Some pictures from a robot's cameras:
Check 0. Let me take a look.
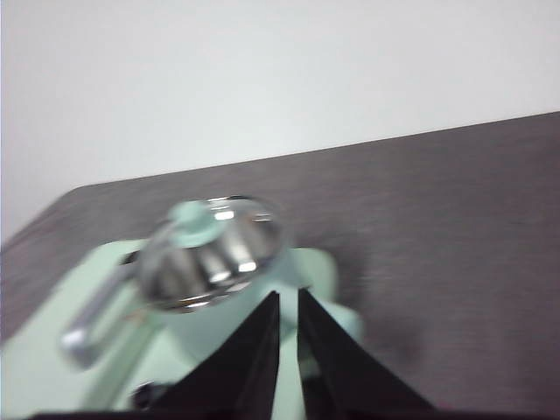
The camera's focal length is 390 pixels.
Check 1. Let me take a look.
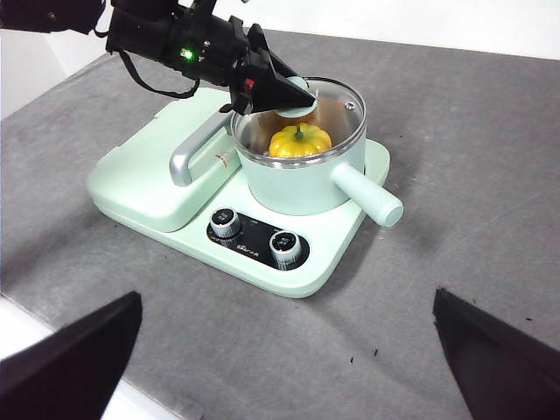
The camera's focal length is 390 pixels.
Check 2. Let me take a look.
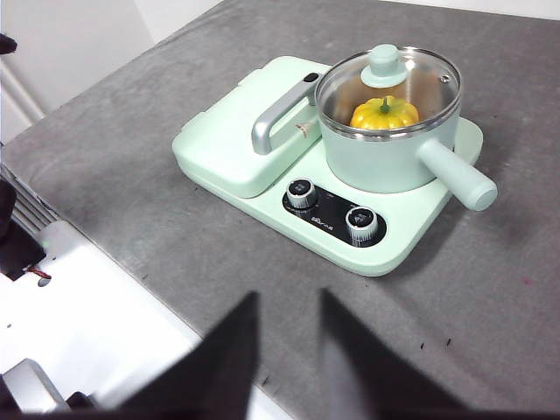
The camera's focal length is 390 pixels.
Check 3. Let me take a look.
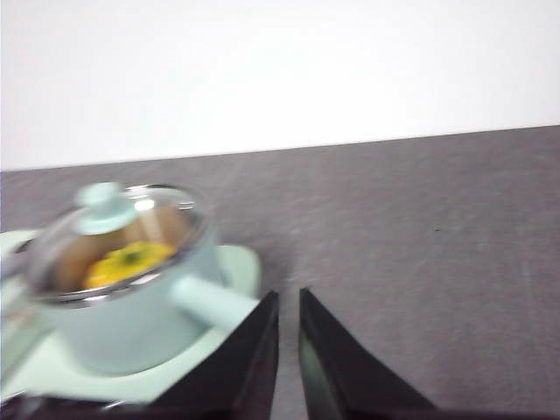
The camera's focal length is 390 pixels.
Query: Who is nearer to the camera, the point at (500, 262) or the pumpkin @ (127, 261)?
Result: The nearer one is the pumpkin @ (127, 261).
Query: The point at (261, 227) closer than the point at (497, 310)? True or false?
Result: False.
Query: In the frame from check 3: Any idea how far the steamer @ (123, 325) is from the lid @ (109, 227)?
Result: 3.2 inches
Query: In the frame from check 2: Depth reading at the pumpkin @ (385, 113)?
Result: It's 18.6 inches away.
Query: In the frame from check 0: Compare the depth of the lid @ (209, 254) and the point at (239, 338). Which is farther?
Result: The lid @ (209, 254) lies farther out.
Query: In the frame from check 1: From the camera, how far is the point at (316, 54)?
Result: Estimated at 33.5 inches.
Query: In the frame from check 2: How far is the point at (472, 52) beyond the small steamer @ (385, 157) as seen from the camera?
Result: The point at (472, 52) sits 10.9 inches further back.
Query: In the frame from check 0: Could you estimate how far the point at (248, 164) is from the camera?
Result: Its depth is about 34.4 inches.
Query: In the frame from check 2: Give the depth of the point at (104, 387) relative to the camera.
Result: The point at (104, 387) sits about 16.9 inches away.
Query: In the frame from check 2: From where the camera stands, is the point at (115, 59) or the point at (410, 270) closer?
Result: Should be the point at (410, 270).
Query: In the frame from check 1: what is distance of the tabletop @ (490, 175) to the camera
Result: 21.6 inches.
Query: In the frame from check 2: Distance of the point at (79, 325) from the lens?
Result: About 19.2 inches from the camera.
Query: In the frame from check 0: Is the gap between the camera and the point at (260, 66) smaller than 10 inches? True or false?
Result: False.
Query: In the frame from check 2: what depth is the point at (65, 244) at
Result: Close to 23.1 inches.
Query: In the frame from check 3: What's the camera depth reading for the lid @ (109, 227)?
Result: The camera is 13.0 inches from the lid @ (109, 227).
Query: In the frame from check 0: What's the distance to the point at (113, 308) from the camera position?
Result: It's about 16.1 inches away.
